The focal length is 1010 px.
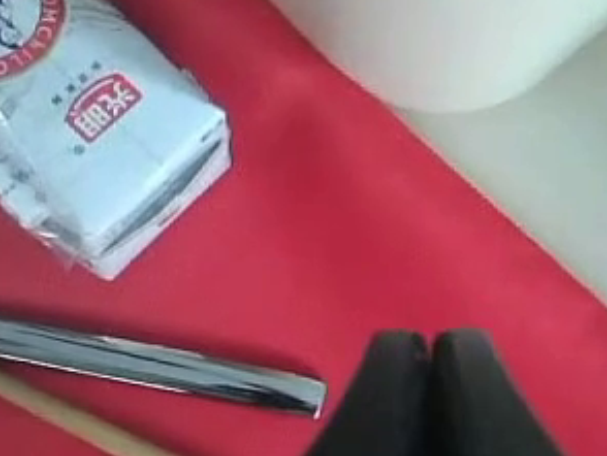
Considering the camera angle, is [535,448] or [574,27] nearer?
[535,448]

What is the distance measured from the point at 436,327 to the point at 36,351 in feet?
0.33

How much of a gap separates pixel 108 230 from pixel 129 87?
0.108 ft

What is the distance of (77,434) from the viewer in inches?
10.41

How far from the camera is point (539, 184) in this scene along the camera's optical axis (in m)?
0.28

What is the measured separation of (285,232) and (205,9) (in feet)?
0.22

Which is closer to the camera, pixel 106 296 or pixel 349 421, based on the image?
pixel 349 421

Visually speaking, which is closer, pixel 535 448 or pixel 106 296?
pixel 535 448

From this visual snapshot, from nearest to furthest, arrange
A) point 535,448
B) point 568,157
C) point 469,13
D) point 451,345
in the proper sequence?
point 535,448, point 451,345, point 469,13, point 568,157

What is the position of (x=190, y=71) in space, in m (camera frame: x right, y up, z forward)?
(-0.031, 0.043, 0.279)

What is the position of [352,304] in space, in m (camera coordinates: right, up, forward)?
(0.013, -0.020, 0.270)

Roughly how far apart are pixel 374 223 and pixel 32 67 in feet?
0.31

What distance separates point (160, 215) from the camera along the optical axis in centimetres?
25.3

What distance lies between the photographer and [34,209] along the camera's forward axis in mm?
233

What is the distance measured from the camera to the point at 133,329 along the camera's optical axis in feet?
0.89

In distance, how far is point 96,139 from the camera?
0.24 m

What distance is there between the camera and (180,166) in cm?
24.1

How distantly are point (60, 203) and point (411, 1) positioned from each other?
0.09m

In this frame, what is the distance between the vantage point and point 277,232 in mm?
274

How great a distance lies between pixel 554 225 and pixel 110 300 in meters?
0.12

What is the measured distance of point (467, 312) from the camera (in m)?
0.27

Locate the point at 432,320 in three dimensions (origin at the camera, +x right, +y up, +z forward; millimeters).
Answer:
(34, -24, 269)

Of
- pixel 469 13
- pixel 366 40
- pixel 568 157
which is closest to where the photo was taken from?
pixel 469 13
